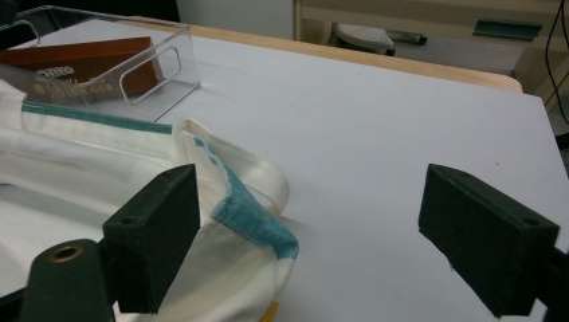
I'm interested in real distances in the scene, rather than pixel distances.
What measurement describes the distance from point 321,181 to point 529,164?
196 millimetres

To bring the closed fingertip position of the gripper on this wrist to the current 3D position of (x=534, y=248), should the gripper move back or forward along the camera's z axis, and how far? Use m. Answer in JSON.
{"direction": "back", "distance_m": 0.048}

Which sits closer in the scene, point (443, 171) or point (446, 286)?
point (443, 171)

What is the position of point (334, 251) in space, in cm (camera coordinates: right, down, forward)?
(3.6, 6.5, 20.9)

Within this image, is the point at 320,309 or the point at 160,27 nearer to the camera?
the point at 320,309

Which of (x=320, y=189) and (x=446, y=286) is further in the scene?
(x=320, y=189)

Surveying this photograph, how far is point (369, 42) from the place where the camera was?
1687mm

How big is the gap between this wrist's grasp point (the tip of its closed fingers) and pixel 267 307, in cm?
6.7

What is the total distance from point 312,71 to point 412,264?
0.295m

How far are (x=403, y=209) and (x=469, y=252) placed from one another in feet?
0.529

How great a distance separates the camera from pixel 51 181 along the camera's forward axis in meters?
0.224

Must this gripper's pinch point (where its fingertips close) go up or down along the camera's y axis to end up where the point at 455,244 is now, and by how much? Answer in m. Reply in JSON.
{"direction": "down", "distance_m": 0.018}

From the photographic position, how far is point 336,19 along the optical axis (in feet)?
4.406

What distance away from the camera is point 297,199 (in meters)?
0.245

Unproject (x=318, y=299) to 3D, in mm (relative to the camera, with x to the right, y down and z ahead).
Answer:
(22, 88, 184)

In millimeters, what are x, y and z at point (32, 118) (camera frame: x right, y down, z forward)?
(-200, -33, 230)

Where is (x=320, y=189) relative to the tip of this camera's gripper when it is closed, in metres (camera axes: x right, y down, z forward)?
(0.022, 0.019, 0.139)

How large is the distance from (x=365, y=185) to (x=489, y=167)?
0.120 meters

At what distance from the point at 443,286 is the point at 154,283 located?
7.40 inches

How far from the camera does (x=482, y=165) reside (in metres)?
0.270

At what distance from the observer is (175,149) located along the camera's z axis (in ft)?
0.653

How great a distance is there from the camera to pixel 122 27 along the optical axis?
15.46 inches

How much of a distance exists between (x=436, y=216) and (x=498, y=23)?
1.381m

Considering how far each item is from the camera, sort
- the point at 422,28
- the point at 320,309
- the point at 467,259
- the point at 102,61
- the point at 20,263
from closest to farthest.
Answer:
the point at 467,259 < the point at 320,309 < the point at 20,263 < the point at 102,61 < the point at 422,28

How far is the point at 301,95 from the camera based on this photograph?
366 millimetres

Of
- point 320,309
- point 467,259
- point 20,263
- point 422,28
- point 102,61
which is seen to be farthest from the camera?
point 422,28

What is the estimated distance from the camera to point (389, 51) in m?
1.718
